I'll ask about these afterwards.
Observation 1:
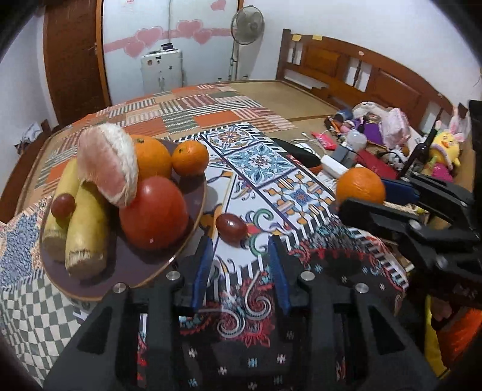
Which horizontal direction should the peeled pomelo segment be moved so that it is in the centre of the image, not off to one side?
right

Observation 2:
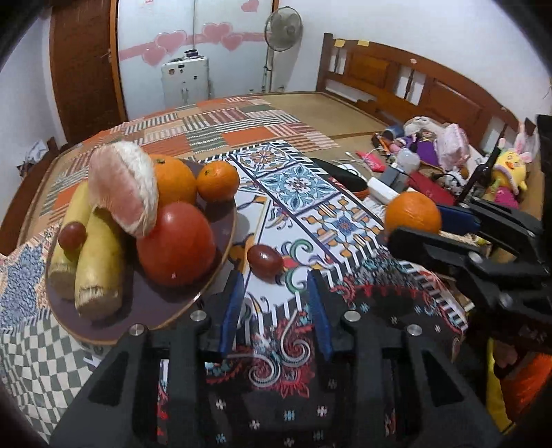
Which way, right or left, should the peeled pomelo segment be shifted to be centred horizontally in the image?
right

